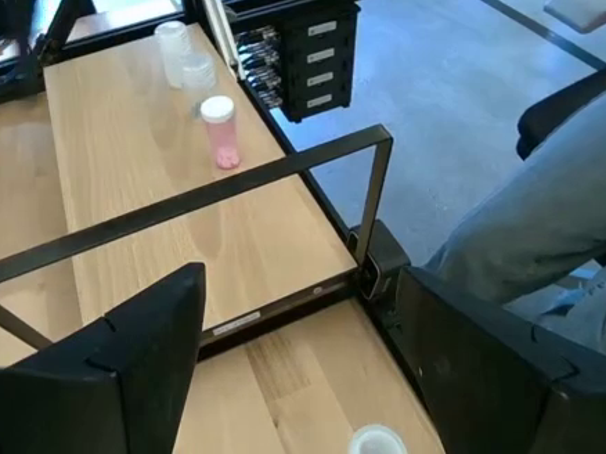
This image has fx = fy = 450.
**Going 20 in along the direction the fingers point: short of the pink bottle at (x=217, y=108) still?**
No.

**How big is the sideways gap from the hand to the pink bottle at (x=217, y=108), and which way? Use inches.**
left: 1.9

